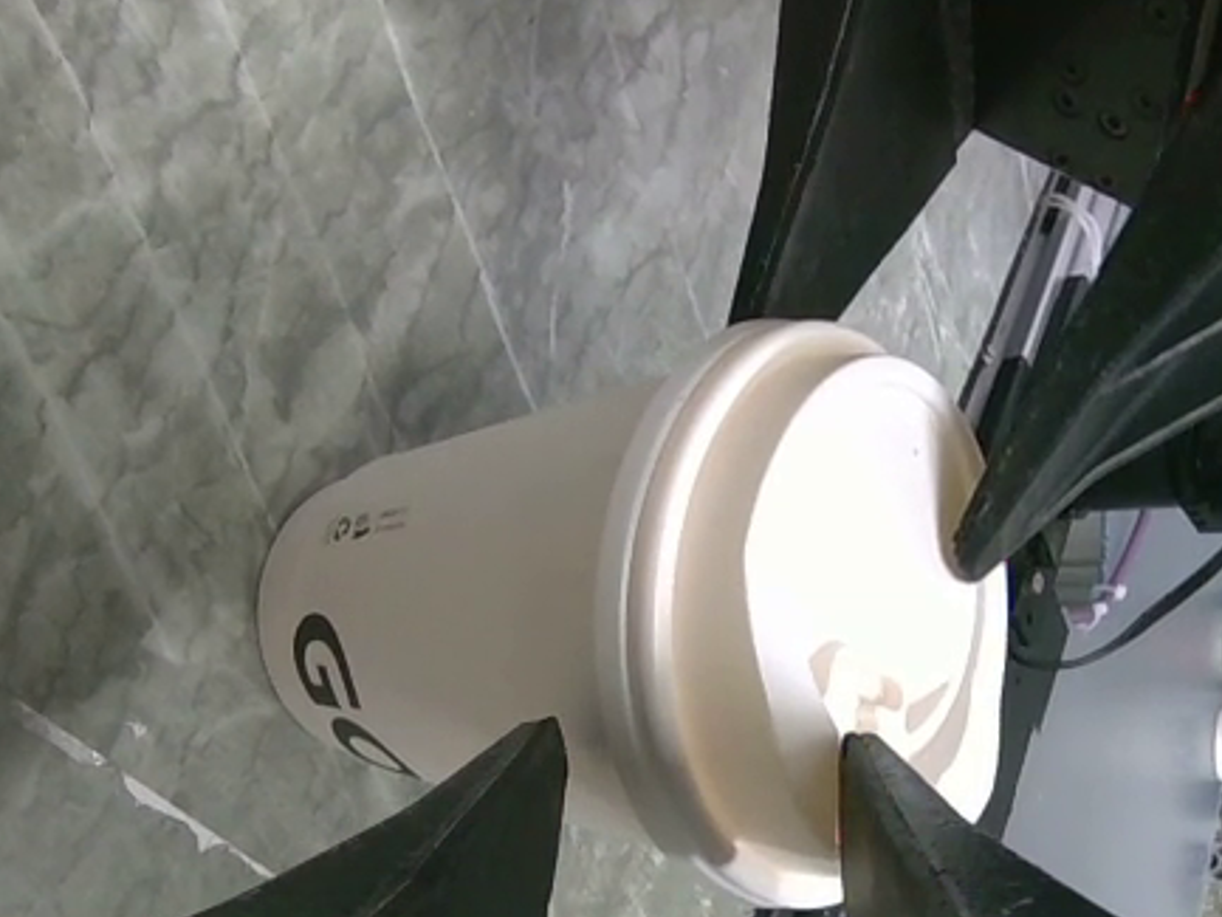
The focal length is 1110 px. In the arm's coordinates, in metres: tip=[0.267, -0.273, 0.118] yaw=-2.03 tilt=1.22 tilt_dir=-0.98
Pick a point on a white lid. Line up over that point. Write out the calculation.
White lid: pixel (785, 613)
Going straight down, the gripper lands at: (697, 753)
Offset right in the picture: about 0.003 m
Offset up in the picture: about 0.019 m
Picture right, in the arm's axes = (cos(yaw), sin(yaw)) = (cos(-2.03), sin(-2.03)) = (-0.443, -0.896)
Picture up, in the arm's axes = (-sin(yaw), cos(yaw)) = (0.896, -0.443)
Move = offset right * picture right + offset up * picture up = 0.003 * (-0.443, -0.896) + 0.019 * (0.896, -0.443) = (0.016, -0.011) m
Goal = tip + move = (0.267, -0.273) + (0.016, -0.011) = (0.283, -0.284) m
Length of the move = sqrt(0.016^2 + (-0.011)^2) = 0.019 m
Lined up before moving (within 0.02 m)? 0.019 < 0.02, so yes
